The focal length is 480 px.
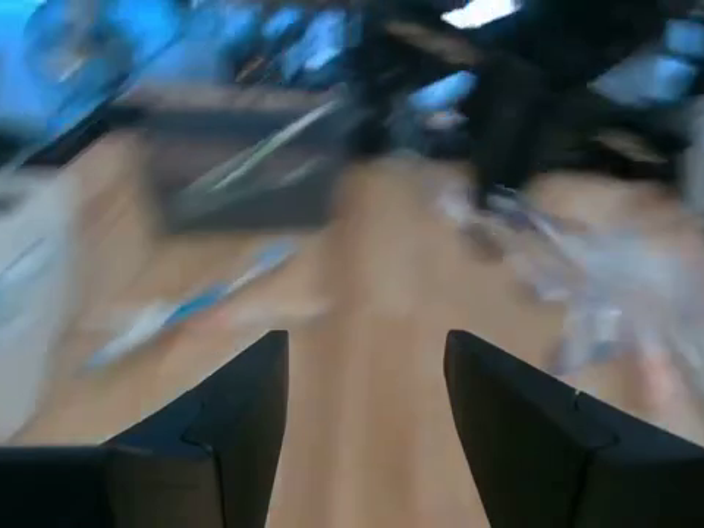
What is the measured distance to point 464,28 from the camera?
25.8 cm

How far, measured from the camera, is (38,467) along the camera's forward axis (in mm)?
32

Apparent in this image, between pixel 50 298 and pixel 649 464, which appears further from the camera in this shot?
pixel 50 298

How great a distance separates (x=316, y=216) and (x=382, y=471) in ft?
0.84

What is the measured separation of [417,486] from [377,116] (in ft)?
1.45

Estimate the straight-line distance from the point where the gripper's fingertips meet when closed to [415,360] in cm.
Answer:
24.7

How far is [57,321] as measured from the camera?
33.5cm

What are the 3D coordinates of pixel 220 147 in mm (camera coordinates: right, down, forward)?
(-145, -128, 518)

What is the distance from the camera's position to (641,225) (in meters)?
0.52

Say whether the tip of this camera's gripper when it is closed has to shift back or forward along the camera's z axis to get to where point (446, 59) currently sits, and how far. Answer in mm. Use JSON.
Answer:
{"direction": "forward", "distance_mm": 156}

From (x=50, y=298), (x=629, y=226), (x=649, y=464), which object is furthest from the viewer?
(x=629, y=226)

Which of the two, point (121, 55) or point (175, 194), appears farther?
point (121, 55)

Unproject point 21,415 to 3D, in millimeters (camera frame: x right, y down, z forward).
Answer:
(-204, 94, 281)

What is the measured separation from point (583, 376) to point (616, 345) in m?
0.05

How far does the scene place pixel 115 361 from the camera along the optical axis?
32.4cm

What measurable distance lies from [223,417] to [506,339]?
13.31 inches

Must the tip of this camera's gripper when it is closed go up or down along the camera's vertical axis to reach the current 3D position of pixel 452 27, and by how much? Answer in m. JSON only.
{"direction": "up", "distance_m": 0.147}

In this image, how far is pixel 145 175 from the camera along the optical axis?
1.359ft

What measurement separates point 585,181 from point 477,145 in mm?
403

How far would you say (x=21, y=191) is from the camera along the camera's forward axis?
354 mm

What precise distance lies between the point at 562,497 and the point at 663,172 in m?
0.66

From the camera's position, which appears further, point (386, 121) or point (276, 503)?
point (386, 121)

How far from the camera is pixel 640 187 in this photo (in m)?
0.59

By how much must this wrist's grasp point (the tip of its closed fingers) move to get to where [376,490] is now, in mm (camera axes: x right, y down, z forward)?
(8, 108, 158)

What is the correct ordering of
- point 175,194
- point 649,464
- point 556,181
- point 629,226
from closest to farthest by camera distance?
point 649,464 → point 175,194 → point 629,226 → point 556,181

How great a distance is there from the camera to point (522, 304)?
1.324ft

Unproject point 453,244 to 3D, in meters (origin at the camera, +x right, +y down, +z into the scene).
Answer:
(0.099, -0.019, 0.469)
